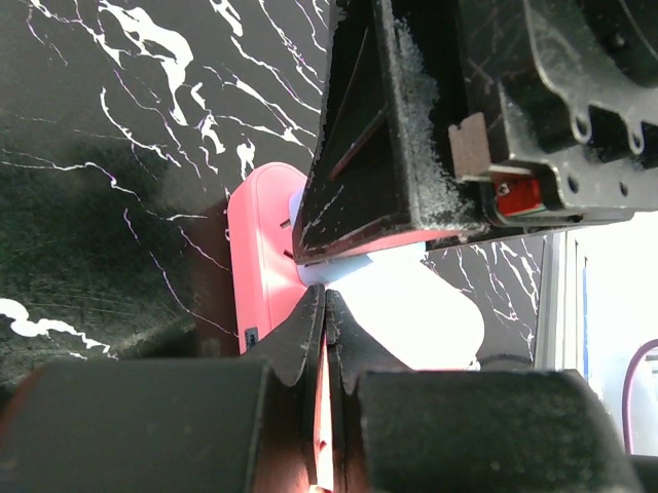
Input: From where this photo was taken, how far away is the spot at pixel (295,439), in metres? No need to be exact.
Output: Around 0.06 metres
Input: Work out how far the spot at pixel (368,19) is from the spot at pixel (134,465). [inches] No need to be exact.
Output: Around 4 inches
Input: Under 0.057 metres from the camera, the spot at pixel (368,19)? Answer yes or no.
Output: No
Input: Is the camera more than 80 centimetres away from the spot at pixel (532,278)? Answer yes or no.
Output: No
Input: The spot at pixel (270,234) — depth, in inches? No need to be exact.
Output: Around 6 inches
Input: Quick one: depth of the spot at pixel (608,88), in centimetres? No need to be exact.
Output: Around 6 centimetres
